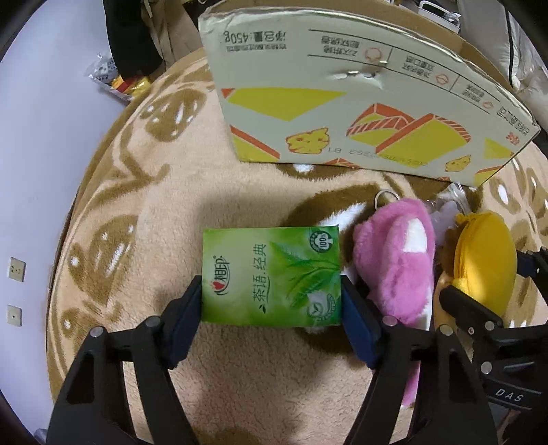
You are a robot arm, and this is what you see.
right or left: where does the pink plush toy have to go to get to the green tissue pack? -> left
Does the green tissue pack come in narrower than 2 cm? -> no
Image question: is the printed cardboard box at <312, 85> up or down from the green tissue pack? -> up
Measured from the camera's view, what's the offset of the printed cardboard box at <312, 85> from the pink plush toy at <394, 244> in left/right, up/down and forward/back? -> 3.3 cm left; 7.5 cm up; 0.5 cm forward
